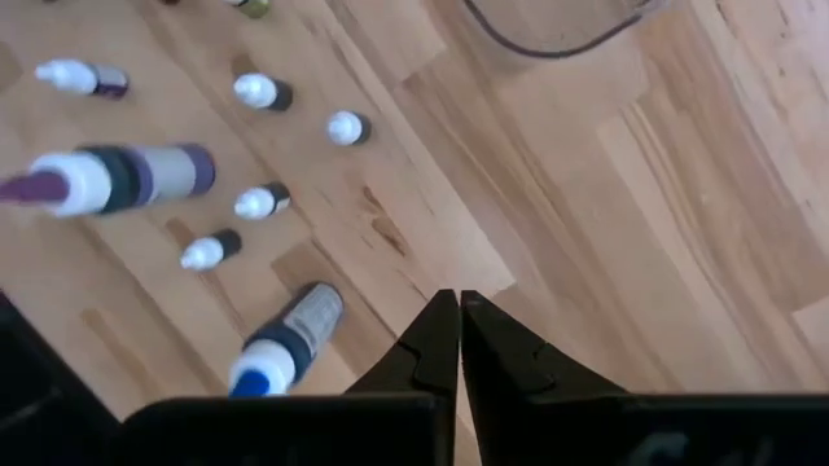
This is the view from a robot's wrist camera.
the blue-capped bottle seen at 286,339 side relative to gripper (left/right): left
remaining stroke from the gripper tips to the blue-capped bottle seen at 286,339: 86 millimeters
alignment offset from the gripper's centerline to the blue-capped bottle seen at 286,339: left by 80 millimeters, down by 71 millimeters
